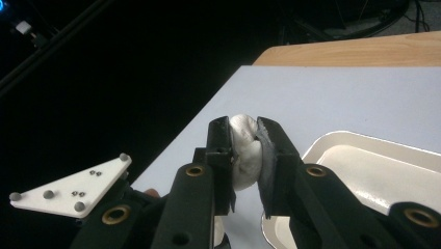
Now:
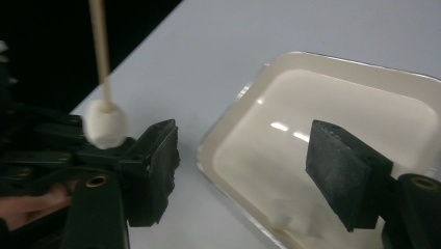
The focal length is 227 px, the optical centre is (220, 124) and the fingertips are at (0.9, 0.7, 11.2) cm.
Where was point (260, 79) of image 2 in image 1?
[311, 154]
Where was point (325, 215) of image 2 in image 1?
out of view
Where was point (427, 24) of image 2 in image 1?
out of view
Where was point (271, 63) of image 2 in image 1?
[319, 140]
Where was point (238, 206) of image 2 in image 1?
out of view
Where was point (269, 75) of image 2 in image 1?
[318, 149]
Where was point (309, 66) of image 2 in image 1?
[352, 143]
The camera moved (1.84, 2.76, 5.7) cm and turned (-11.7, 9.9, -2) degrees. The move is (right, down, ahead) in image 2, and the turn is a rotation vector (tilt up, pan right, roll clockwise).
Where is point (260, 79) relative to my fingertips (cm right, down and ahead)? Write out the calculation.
Match in image 1: (311, 154)
Lens distortion: small
Without the rotation = (311, 154) rotated by (11.7, -9.9, 2) degrees = (267, 109)
Disparity in y = 109 - 79 = 30 px
Pixels from centre = 109 - 124 = -15 px
Depth = (focal length · move down - pixels from centre · move ahead) / disparity = (227 · 2.76 - (-15) · 5.7) / 30 = (626.52 - (-85.5)) / 30 = 712.02 / 30 = 23.7 cm
Right of the camera = (x - centre x) · depth / focal length = (260 - 220) · 23.7 / 227 = 4.2 cm
Down from the camera = (y - centre y) · depth / focal length = (79 - 124) · 23.7 / 227 = -4.7 cm
From the fingertips = (right, down, depth) - fingertips = (4.2, -4.7, 23.7) - (0.9, 0.7, 11.2) = (3.3, -5.4, 12.5) cm
Is that point where the fingertips would close? no
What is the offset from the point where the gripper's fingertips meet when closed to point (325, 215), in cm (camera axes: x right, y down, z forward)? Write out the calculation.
Match in image 1: out of view, so can't triangulate
Depth by eye ≈ 15.1 cm
Right of the camera = (x - centre x) · depth / focal length = (325 - 220) · 15.1 / 227 = 7.0 cm
Down from the camera = (y - centre y) · depth / focal length = (215 - 124) · 15.1 / 227 = 6.1 cm
From the fingertips = (right, down, depth) - fingertips = (7.0, 6.1, 15.1) - (0.9, 0.7, 11.2) = (6.1, 5.4, 3.9) cm
Is that point where the fingertips would close? no
